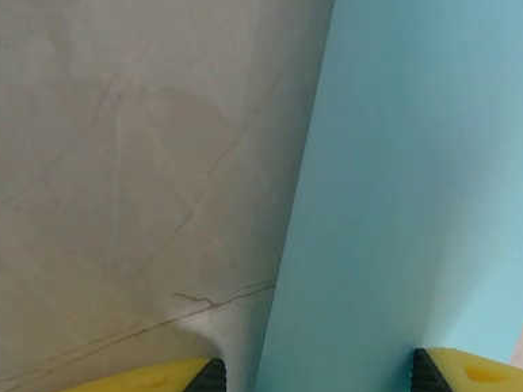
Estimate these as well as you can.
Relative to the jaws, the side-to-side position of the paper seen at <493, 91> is 3.3 cm to the right.
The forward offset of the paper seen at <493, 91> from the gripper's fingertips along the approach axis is 2.4 cm.
